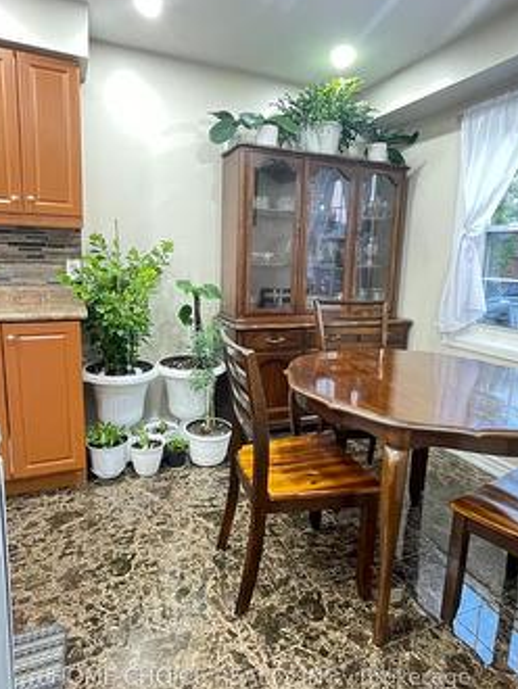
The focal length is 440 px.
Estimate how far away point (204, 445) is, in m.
2.61
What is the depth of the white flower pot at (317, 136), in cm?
288.5
